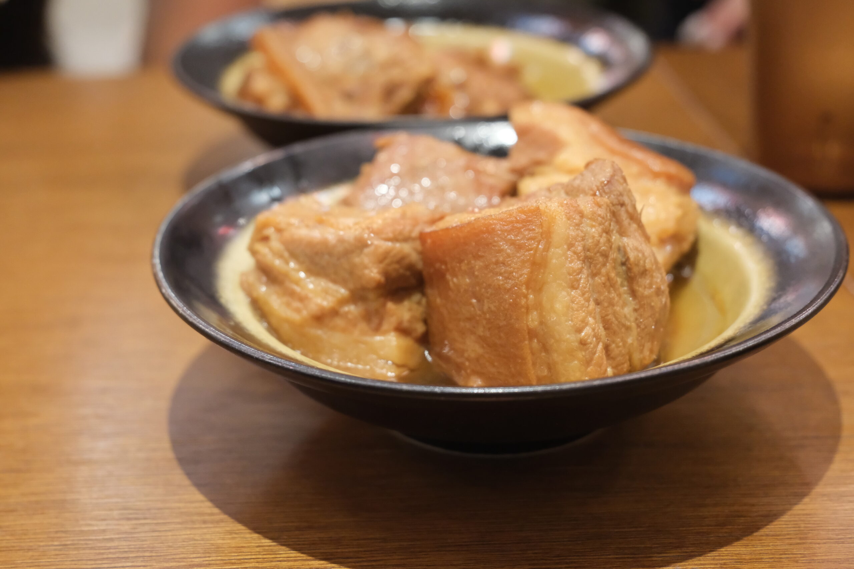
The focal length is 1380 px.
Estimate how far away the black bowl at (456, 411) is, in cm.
38.1
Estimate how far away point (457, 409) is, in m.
0.35
